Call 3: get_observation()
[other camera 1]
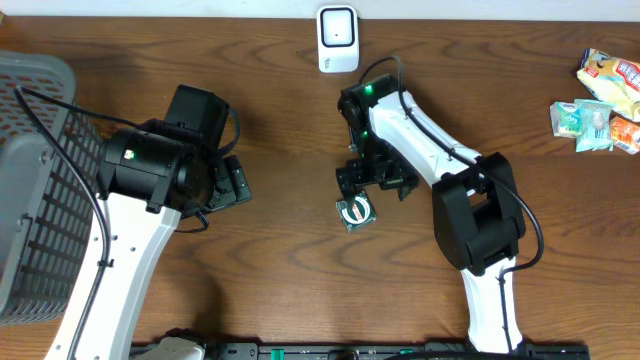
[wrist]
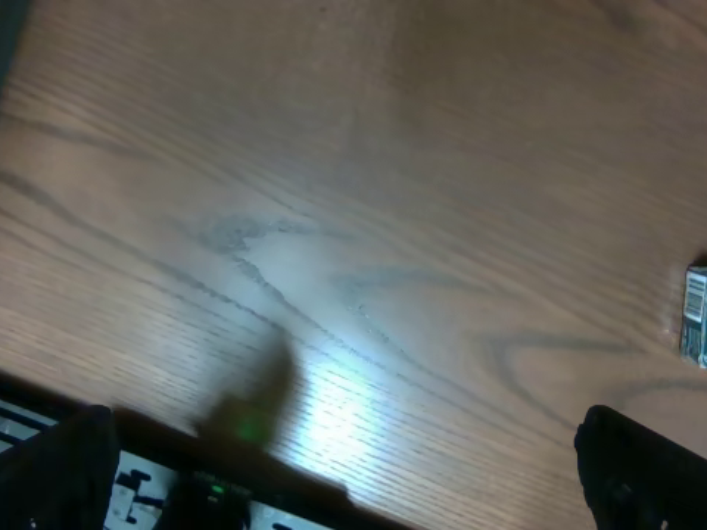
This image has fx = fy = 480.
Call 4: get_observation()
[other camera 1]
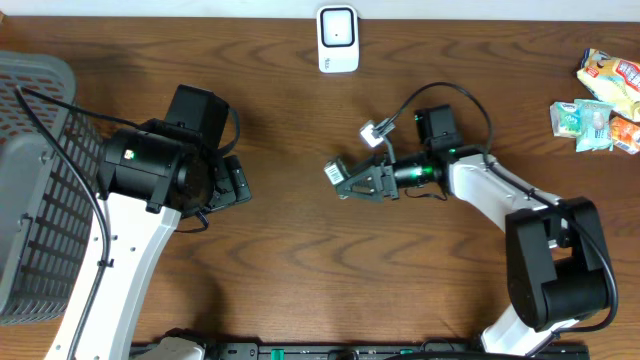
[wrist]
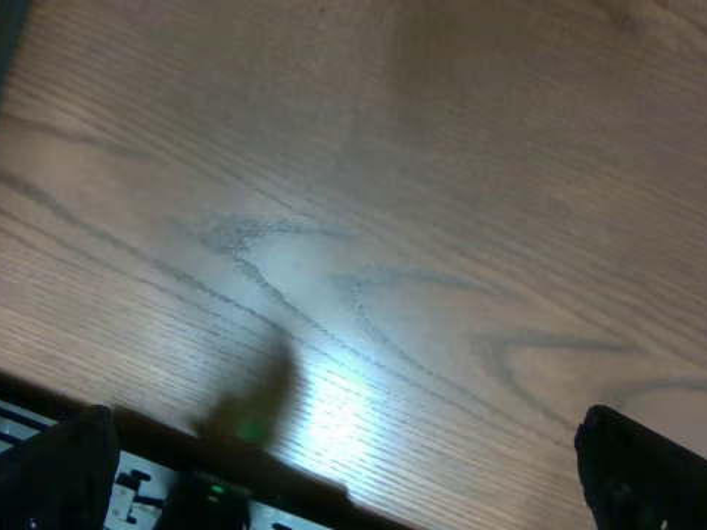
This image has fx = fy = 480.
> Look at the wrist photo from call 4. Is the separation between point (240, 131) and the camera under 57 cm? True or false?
True.
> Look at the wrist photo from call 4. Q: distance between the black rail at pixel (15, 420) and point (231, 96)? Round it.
29 cm.
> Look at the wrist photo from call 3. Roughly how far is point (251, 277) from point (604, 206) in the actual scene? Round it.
24 cm.
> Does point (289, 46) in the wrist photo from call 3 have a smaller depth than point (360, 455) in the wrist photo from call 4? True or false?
True.
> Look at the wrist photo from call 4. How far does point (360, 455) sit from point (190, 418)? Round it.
13 cm.
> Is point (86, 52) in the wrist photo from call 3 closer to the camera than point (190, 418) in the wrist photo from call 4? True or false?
True.
